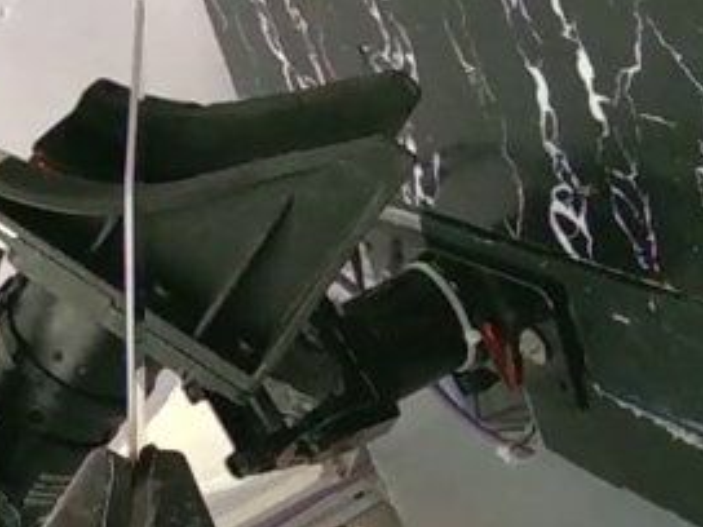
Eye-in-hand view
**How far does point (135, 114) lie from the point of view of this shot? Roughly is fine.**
39 centimetres

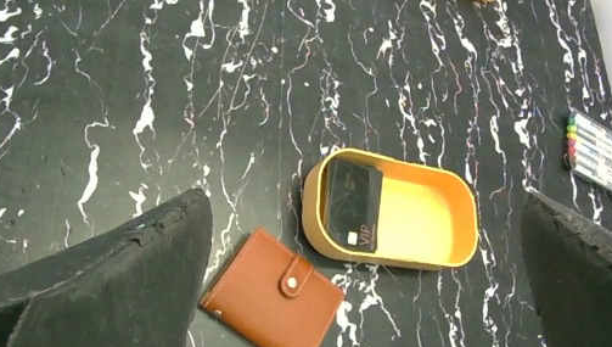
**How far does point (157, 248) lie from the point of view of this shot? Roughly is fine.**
12 centimetres

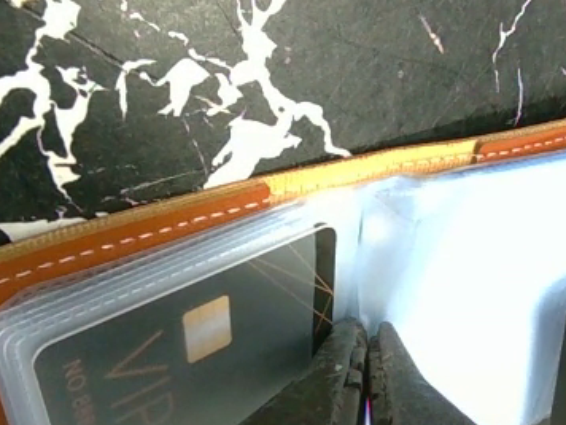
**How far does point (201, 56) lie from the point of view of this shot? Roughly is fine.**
10 centimetres

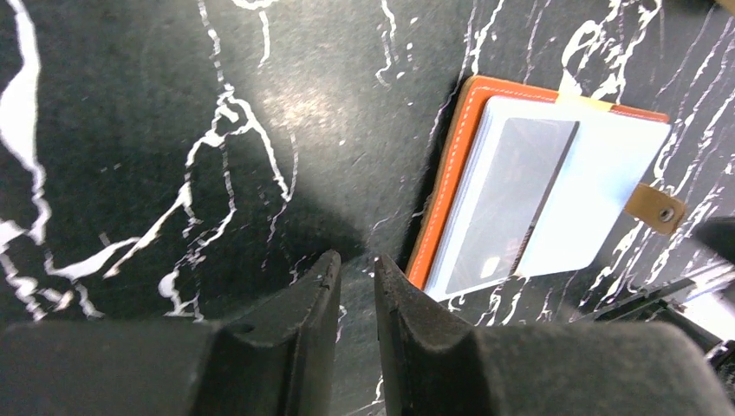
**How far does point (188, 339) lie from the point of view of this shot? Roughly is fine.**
4 centimetres

